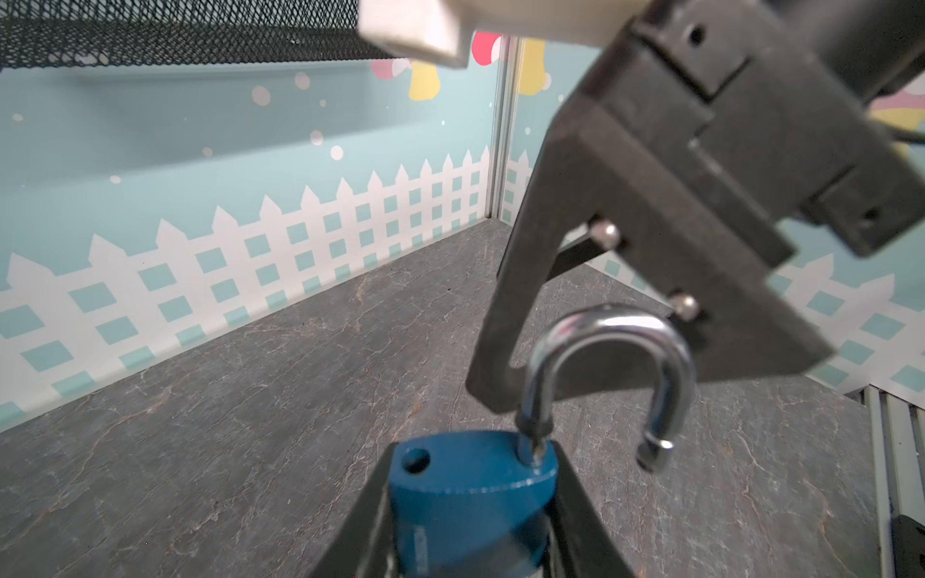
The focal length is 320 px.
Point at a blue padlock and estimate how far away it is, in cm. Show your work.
Location: (470, 500)
Edges: (391, 504), (547, 504)
Apparent span = 547 - 391 = 156 px
True span ~ 3.4 cm
Distance from the camera = focal length * true span / apparent span = 320 * 3.4 / 156 = 7.0 cm
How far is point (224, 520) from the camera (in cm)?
30.1
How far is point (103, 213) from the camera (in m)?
0.367
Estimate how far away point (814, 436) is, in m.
0.407
